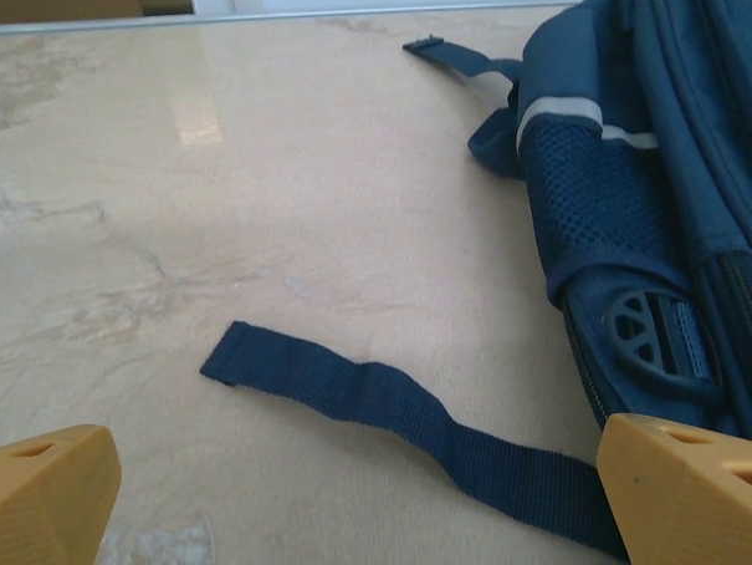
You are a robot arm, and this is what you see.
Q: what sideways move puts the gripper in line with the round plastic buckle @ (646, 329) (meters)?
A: 0.083 meters right
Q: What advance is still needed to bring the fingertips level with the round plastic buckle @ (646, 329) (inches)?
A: 2.0 inches
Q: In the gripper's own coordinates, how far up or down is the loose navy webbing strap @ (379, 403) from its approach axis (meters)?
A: 0.038 meters down
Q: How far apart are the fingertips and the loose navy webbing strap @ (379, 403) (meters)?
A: 0.067 meters
